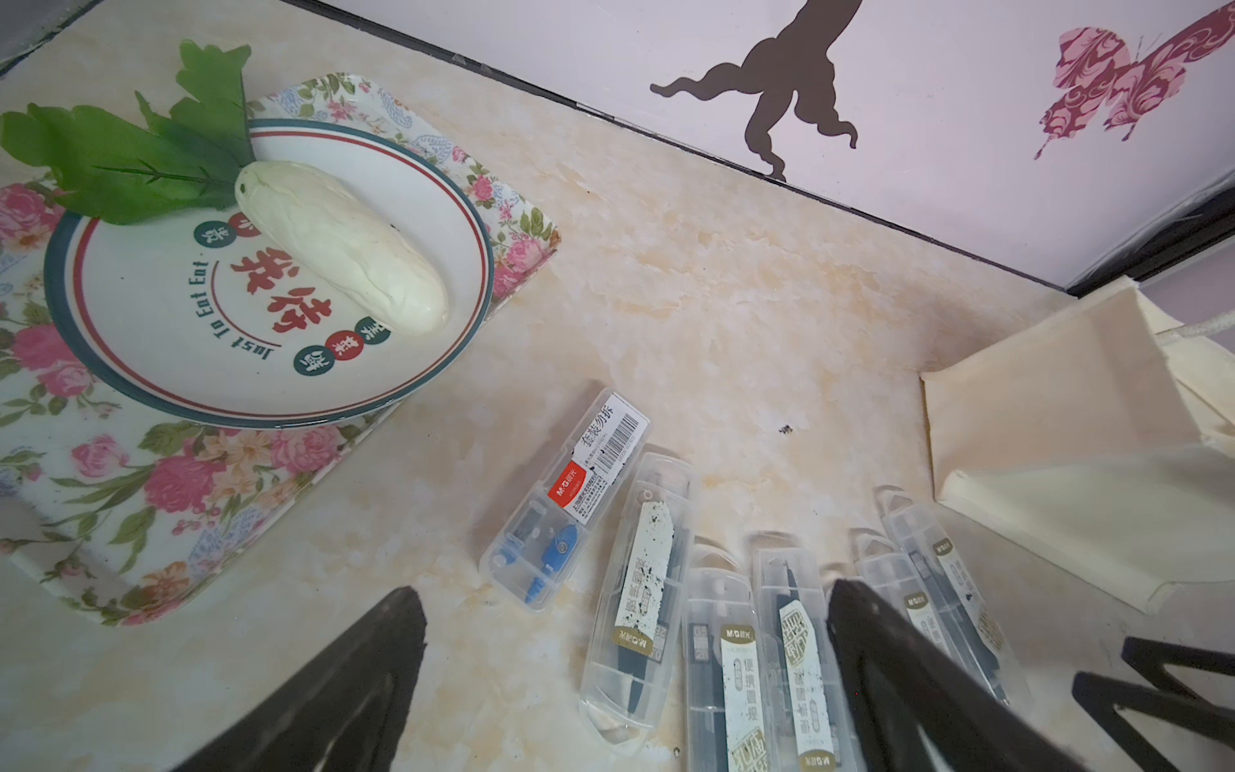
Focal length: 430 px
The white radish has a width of 4cm.
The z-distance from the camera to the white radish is 22cm.
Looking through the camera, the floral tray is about 20cm away.
